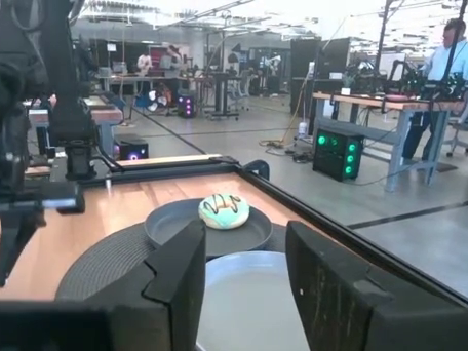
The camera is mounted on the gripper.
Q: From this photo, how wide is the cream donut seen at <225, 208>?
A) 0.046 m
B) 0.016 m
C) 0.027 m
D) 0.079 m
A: D)
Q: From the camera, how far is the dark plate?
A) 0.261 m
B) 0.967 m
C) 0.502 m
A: C)
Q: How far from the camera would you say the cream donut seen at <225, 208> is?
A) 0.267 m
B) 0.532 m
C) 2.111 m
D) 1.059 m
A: B)
